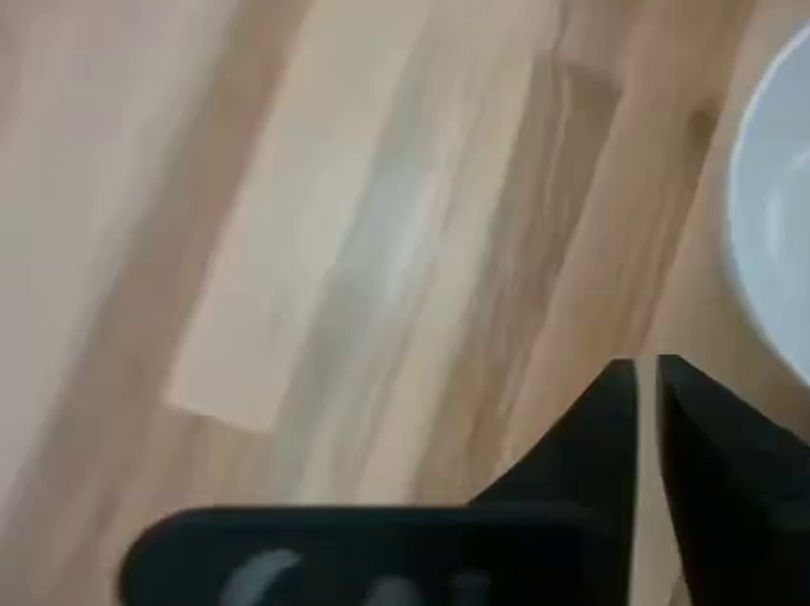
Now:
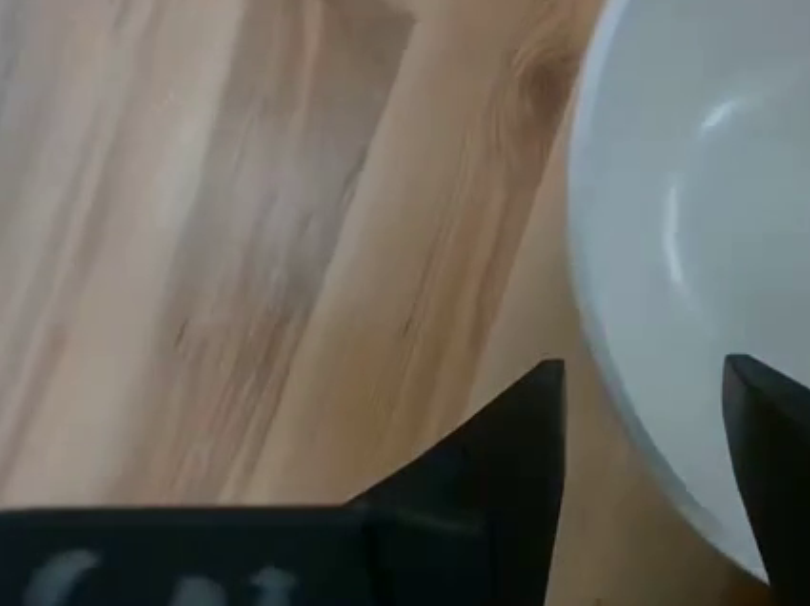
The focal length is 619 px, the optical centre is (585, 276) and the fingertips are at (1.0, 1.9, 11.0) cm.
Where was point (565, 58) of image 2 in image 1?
[713, 106]
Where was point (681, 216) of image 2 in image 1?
[779, 219]
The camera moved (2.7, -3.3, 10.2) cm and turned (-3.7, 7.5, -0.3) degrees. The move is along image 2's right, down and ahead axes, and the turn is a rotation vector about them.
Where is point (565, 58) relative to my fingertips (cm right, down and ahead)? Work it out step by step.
In image 1: (713, 106)
Lens distortion: small
Without the rotation = (713, 106) rotated by (3.7, -7.5, 0.3) degrees = (633, 66)
Parallax in x = 633 - 565 = 68 px
Pixels from centre = 633 - 585 = 48 px
Depth = (focal length * move right - pixels from centre * move ahead) / parallax = (619 * 2.7 - 48 * 10.2) / 68 = (1671.3 - 489.6) / 68 = 1181.7 / 68 = 17.4 cm
Right of the camera = (x - centre x) * depth / focal length = (565 - 585) * 17.4 / 619 = -0.6 cm
Down from the camera = (y - centre y) * depth / focal length = (58 - 276) * 17.4 / 619 = -6.1 cm
Offset = (right, down, depth) - fingertips = (-0.6, -6.1, 17.4) - (1.0, 1.9, 11.0) = (-1.6, -8.0, 6.4) cm
Is that point where the fingertips would close? no
